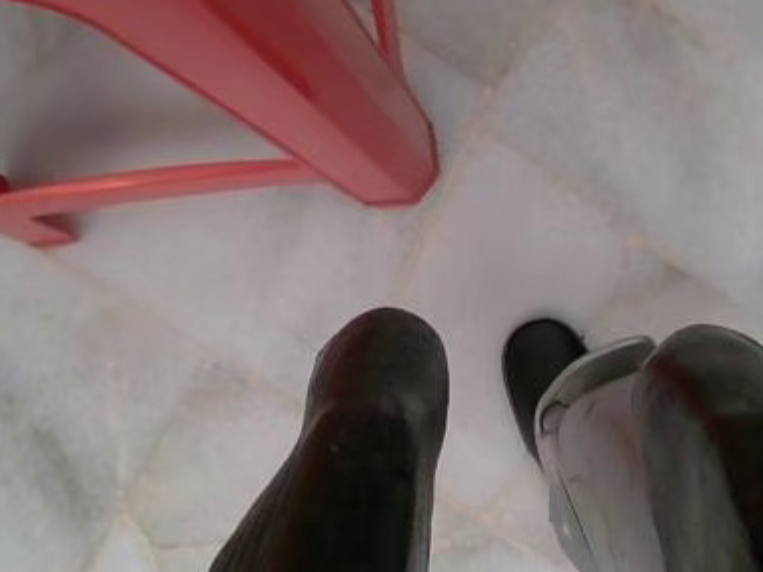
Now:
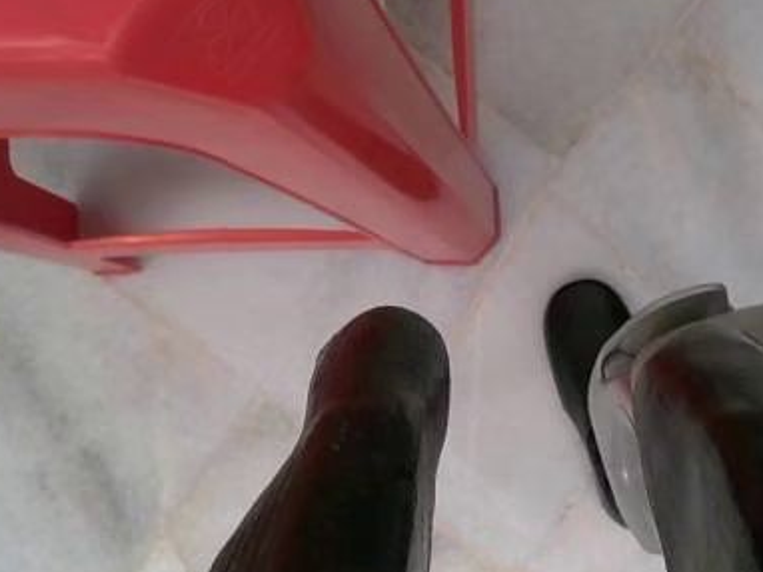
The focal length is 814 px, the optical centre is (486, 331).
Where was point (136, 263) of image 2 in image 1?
[70, 228]
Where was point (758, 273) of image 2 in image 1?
[699, 187]
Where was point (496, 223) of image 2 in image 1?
[434, 159]
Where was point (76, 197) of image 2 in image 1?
[5, 169]
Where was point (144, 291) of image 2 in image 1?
[83, 260]
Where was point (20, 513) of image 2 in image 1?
out of view
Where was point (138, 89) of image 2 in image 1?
out of view
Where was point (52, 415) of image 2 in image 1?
out of view
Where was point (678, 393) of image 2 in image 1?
on the gripper
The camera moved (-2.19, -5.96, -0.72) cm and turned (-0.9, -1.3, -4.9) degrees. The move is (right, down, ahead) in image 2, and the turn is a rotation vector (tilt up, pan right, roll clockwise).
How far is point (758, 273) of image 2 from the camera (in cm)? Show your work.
In image 1: (699, 187)
Lens distortion: small
With the camera's turn undone = (699, 187) rotated by (0.9, 1.3, 4.9) degrees = (732, 193)
Shift in y = 193 - 273 = -80 px
Pixels from centre = 193 - 331 = -138 px
Depth = (focal length * move down - pixels from centre * move ahead) / shift = (814 * (-5.96) - (-138) * (-0.72)) / (-80) = (-4851.44 - 99.36) / (-80) = -4950.8 / (-80) = 61.9 cm
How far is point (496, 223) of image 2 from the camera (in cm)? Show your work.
In image 1: (434, 159)
Lens distortion: small
With the camera's turn undone = (434, 159) rotated by (0.9, 1.3, 4.9) degrees = (468, 143)
Shift in y = 143 - 223 = -80 px
Pixels from centre = 143 - 331 = -188 px
Depth = (focal length * move down - pixels from centre * move ahead) / shift = (814 * (-5.96) - (-188) * (-0.72)) / (-80) = (-4851.44 - 135.36) / (-80) = -4986.8 / (-80) = 62.3 cm
